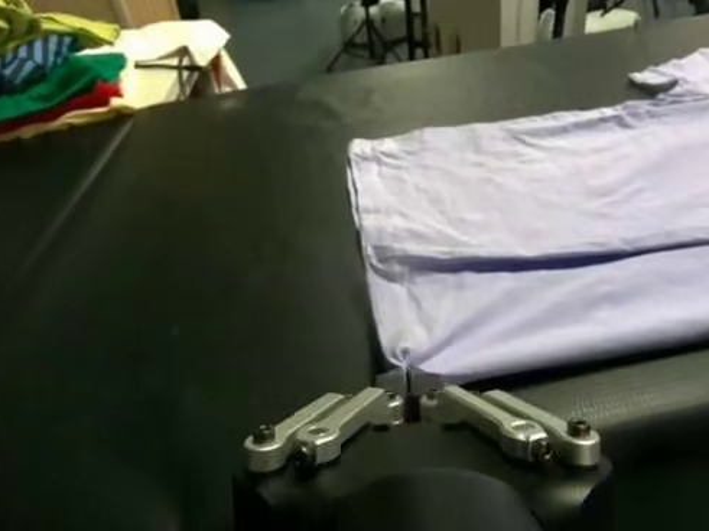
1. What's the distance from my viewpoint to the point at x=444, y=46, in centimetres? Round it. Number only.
180
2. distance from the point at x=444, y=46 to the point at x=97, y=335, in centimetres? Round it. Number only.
180
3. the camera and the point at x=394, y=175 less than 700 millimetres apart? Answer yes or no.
yes
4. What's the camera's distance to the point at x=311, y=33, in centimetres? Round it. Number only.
414
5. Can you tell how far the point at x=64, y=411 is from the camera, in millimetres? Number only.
270
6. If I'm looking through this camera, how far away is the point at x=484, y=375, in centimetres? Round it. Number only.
25
